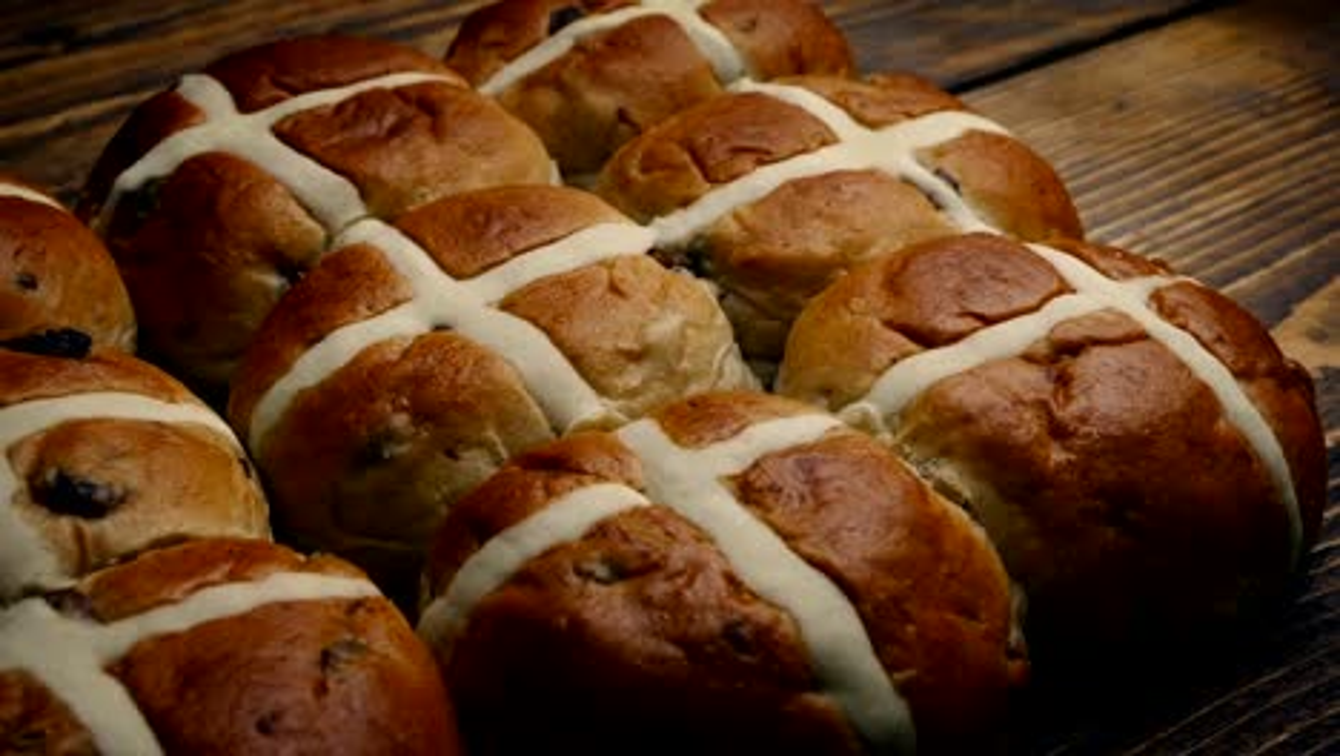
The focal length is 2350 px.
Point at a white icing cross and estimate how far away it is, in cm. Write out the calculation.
Pixel: (465, 322)
Edge pixels: (261, 396), (648, 247)
Size in pixels = √((648 - 261)² + (396 - 247)²) = 415 px
Real size ≈ 6.4 cm
Depth = focal length · real size / size in pixels = 2350 · 6.4 / 415 = 36.2 cm
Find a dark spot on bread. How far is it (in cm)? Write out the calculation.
Pixel: (75, 496)
Edge pixels: (32, 488), (121, 502)
Size in pixels = √((121 - 32)² + (502 - 488)²) = 90 px
Real size ≈ 1.2 cm
Depth = focal length · real size / size in pixels = 2350 · 1.2 / 90 = 31.3 cm
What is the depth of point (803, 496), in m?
0.328
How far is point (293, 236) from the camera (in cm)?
38.8
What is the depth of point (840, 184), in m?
0.391
